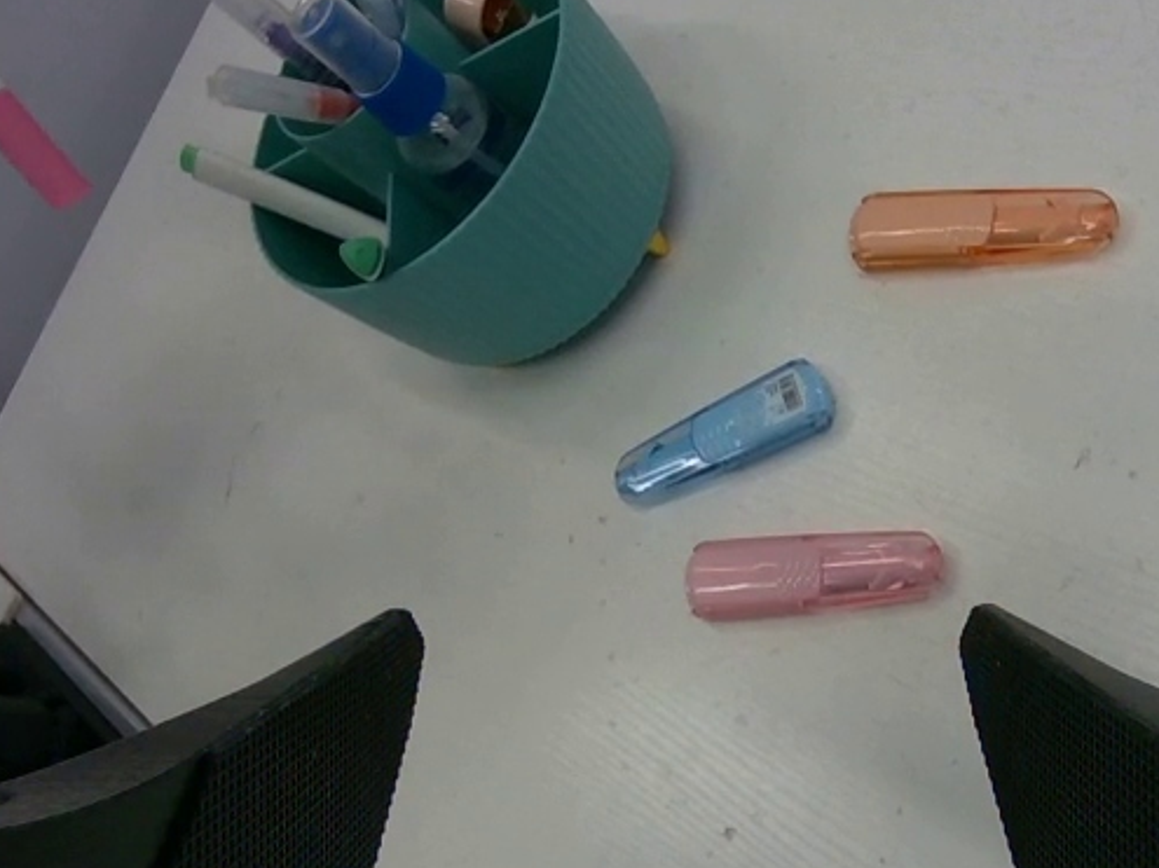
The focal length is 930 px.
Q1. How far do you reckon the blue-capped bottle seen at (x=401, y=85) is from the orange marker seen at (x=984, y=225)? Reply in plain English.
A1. 18.3 centimeters or so.

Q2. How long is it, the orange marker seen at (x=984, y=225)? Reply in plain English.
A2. Looks like 8.4 centimeters.

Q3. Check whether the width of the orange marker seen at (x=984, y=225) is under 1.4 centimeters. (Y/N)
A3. N

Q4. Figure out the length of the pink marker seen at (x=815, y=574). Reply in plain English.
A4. My estimate is 8.6 centimeters.

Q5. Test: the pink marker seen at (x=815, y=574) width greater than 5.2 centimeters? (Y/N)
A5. N

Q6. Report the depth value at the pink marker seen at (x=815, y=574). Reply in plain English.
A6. Around 29.2 centimeters.

